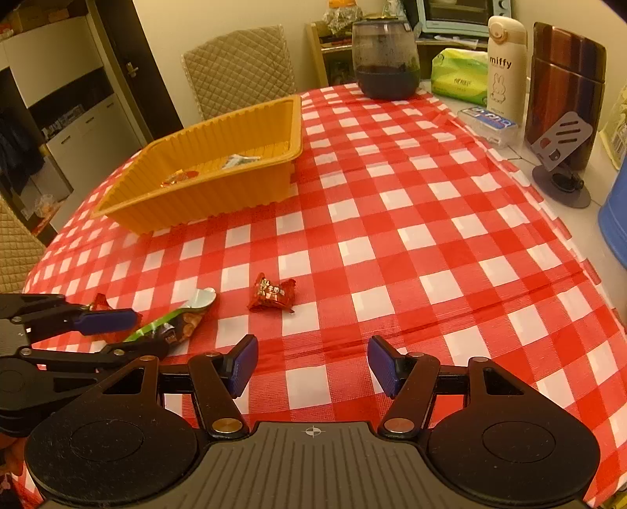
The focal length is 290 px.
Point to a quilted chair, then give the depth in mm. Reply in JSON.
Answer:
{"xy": [239, 74], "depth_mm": 966}

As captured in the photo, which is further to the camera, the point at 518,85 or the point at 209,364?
the point at 518,85

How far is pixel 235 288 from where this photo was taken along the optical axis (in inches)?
9.86

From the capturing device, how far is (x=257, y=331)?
21.7 cm

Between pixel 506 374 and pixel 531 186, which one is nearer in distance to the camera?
pixel 506 374

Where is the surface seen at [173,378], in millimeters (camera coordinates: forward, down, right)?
(81, 34, -44)

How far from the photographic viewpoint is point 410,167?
31.1 centimetres

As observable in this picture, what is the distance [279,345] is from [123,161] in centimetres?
307.4

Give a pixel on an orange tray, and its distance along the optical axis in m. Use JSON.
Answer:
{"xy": [220, 195], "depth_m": 0.293}

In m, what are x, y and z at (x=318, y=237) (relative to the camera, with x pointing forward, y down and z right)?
(0.269, -0.031, 0.005)

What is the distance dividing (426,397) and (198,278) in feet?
0.81

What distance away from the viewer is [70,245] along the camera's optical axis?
389 millimetres

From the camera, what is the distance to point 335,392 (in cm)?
17.7

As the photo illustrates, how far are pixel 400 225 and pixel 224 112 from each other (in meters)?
1.12

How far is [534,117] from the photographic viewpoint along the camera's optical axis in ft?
0.92

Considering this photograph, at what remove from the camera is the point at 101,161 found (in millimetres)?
2016

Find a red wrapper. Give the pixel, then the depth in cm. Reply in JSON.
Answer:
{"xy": [100, 303], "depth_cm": 23.4}

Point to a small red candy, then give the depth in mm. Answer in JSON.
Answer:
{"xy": [272, 295], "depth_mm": 218}

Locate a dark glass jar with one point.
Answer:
(386, 58)

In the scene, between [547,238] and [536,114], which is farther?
[536,114]

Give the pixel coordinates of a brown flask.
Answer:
(564, 90)

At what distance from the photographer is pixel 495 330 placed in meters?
0.18

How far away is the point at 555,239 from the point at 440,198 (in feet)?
0.42
